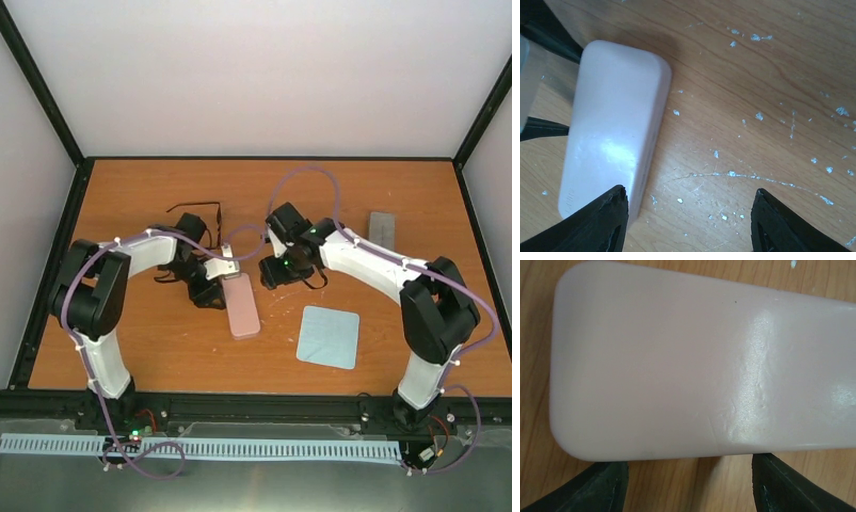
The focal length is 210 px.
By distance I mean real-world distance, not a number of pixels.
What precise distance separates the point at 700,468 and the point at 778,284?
0.114 metres

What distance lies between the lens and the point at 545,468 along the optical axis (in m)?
0.090

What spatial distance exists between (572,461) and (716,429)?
67 millimetres

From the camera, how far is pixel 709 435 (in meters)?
0.074

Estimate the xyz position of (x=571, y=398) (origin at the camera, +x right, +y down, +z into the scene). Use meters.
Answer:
(-0.036, 0.004, 0.064)

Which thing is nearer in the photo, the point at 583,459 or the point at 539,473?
the point at 583,459

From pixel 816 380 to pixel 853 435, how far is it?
1.23 inches

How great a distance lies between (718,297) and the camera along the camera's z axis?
7.7 centimetres

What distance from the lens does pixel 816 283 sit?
0.128 meters

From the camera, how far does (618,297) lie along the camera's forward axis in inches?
2.70

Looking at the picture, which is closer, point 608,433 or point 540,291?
point 608,433

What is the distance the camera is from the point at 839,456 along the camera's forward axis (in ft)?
0.429

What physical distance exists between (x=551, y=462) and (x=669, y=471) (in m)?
0.054

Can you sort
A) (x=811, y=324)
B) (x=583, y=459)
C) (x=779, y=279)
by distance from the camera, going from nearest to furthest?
(x=583, y=459)
(x=811, y=324)
(x=779, y=279)

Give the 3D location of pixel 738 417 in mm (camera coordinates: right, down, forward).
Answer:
(19, 12, 77)

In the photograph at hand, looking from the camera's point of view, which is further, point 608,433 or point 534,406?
point 534,406

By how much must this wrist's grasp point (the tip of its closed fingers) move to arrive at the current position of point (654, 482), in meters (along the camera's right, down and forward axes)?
(-0.017, 0.012, 0.006)

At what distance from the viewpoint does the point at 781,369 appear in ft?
0.271

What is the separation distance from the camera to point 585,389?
0.066 m

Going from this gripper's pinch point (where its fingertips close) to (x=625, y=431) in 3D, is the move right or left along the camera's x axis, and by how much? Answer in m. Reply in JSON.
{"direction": "left", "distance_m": 0.021}

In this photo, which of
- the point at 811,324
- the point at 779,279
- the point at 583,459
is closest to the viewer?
the point at 583,459

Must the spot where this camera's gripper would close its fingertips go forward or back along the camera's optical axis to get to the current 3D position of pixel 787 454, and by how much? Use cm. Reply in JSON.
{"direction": "forward", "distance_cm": 2.6}

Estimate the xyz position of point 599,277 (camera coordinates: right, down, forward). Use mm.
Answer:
(-29, -36, 67)

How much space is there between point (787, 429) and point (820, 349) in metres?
0.038

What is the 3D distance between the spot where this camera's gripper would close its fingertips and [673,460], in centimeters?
1.2

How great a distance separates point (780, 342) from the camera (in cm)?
8.3

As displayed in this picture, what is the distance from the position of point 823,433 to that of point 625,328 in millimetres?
90
